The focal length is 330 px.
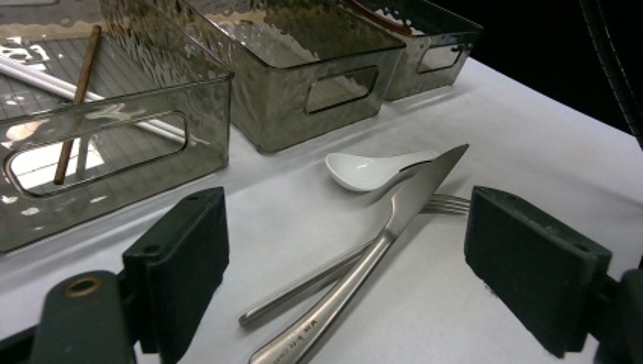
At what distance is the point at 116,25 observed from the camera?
333mm

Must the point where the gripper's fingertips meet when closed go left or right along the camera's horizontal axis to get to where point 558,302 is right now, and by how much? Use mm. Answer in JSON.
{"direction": "right", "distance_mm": 40}

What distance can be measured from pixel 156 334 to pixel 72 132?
0.14 meters

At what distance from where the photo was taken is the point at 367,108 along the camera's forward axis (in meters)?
0.33

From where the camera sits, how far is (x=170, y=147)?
0.25 m

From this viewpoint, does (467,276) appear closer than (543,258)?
No

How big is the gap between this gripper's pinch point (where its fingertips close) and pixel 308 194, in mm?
136

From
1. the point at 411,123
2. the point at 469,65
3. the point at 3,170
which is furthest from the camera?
the point at 469,65

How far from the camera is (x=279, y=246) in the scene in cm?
21.0

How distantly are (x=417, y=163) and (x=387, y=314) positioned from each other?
0.14 m

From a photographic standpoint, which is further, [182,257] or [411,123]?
[411,123]

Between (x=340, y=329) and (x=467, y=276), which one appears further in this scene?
(x=467, y=276)

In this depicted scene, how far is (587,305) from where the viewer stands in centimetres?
6.5

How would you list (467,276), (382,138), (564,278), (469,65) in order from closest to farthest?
1. (564,278)
2. (467,276)
3. (382,138)
4. (469,65)

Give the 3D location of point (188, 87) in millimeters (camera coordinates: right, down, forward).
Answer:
(-74, -53, 183)

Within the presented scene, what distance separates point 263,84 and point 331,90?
8.6cm

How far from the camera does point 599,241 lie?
27.7cm

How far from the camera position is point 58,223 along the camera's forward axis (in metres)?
0.18

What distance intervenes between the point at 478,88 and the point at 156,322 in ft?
1.64

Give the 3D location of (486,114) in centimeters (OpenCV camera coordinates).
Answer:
(20.6, -8.5, 41.0)

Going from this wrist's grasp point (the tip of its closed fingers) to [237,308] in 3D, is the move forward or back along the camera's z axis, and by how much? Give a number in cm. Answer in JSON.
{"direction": "forward", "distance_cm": 6.3}

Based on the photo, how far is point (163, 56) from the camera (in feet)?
0.90

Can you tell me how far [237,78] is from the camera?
251mm

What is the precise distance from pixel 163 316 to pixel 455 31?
0.48 metres

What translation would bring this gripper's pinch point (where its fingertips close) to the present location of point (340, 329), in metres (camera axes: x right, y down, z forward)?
(0.001, 0.073, 0.066)

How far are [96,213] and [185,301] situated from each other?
0.16m

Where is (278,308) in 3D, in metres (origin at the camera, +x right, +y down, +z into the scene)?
(-0.024, 0.070, 0.181)
